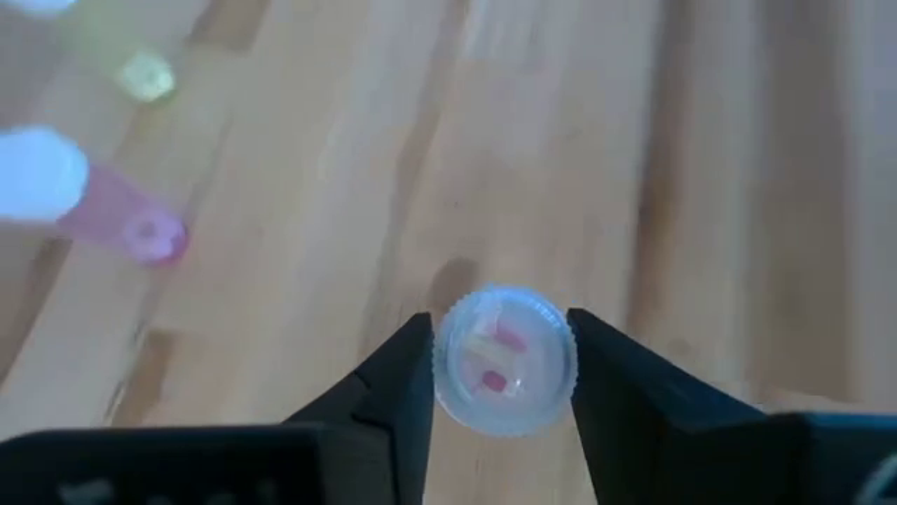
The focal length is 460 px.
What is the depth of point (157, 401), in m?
0.164
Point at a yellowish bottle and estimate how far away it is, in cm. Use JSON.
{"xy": [98, 28], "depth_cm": 18.1}
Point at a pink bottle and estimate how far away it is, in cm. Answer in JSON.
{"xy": [63, 191], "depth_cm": 12.4}
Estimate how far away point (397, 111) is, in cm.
19.8
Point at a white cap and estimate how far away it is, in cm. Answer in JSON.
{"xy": [45, 166], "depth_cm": 12.4}
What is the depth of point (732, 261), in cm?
17.8
